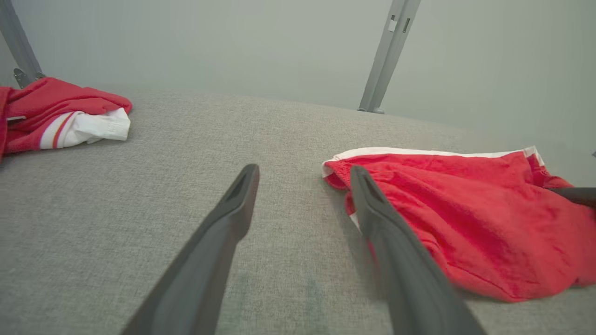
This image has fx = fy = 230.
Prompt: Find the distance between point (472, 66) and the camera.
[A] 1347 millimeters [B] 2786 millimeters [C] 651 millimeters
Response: C

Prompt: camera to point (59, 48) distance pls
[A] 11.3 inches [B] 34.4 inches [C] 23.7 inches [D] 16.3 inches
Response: C

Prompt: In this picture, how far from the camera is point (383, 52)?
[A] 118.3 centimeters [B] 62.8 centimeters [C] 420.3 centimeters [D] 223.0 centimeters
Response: B

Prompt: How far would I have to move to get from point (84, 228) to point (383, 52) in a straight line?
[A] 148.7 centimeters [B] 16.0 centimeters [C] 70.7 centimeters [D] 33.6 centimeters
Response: C

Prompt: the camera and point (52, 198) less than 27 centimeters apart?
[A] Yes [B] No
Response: A

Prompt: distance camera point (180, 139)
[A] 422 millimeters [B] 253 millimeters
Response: B

